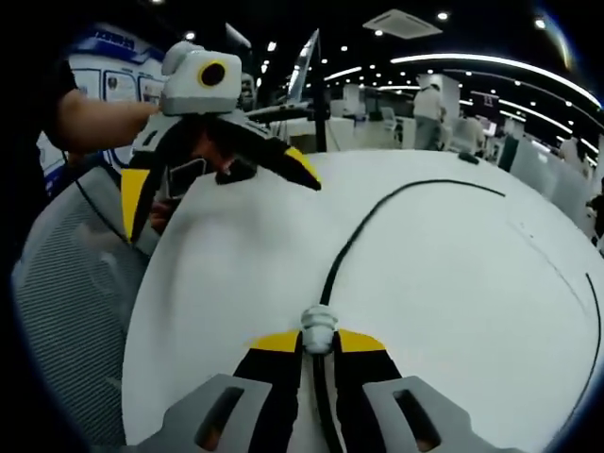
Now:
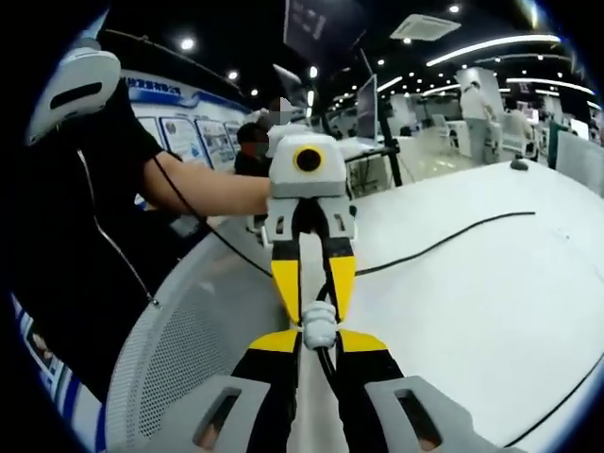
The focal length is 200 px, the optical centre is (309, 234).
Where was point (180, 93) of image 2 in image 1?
[133, 48]
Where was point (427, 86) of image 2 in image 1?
[385, 82]
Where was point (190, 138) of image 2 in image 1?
[129, 95]
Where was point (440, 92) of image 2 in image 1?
[396, 89]
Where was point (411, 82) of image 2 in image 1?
[370, 75]
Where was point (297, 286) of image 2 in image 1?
moved
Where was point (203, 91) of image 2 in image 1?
[155, 47]
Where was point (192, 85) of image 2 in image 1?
[145, 40]
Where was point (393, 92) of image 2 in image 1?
[348, 81]
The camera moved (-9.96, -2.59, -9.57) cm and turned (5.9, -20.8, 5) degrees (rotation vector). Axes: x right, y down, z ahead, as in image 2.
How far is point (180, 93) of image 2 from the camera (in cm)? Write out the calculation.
Same point in image 1: (133, 48)
Lens distortion: too large to triangulate
Estimated depth ≈ 186.7 cm
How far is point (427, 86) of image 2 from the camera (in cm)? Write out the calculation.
Same point in image 1: (385, 82)
Lens distortion: too large to triangulate
Estimated depth ≈ 370.5 cm
